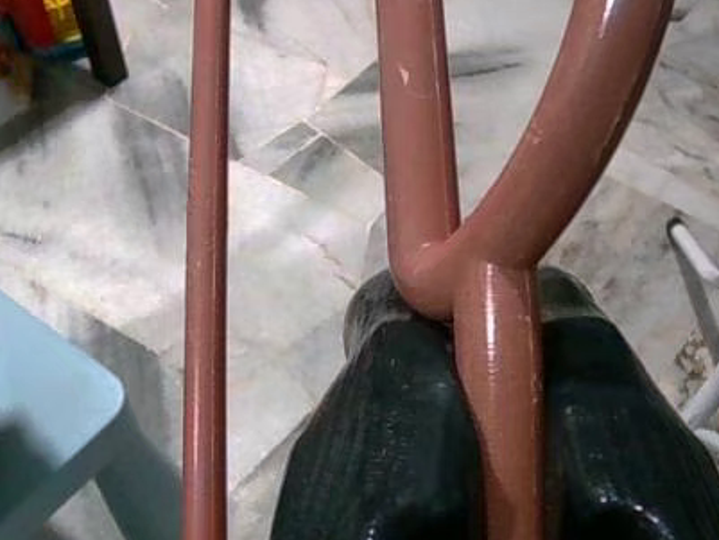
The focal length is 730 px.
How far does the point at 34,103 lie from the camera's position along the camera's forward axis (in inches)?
44.12

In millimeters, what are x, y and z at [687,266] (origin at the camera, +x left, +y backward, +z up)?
(-461, -994, 5)

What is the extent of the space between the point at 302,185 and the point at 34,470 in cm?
63.0

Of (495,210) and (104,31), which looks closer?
(495,210)

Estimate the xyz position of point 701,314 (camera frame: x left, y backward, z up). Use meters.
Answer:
(-0.456, -0.940, -0.060)

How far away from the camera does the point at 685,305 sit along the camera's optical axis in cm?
94.8

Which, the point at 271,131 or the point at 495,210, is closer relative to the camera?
the point at 495,210

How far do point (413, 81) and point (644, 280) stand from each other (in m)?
0.971

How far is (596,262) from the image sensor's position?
3.247ft

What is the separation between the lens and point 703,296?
3.153ft

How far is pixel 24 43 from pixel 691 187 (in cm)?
104.7

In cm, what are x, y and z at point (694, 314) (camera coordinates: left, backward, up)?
(-44.6, -94.0, -6.0)

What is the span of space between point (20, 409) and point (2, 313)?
0.087 metres

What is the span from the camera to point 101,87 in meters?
1.152

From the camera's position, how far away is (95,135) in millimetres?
1086

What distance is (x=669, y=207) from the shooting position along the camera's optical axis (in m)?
1.069

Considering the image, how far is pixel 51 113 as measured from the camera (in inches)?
43.56

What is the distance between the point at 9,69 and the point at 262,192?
1.502 feet

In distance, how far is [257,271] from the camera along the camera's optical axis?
0.951 meters
